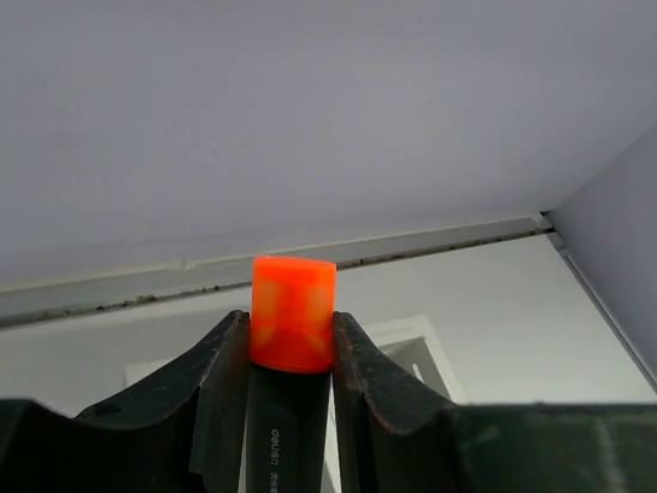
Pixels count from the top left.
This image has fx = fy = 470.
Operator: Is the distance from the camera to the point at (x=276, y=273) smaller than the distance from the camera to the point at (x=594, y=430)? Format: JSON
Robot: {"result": false}
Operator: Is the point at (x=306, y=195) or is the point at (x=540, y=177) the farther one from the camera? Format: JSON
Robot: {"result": "point at (x=540, y=177)"}
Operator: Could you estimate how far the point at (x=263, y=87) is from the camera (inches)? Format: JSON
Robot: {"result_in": 11.6}
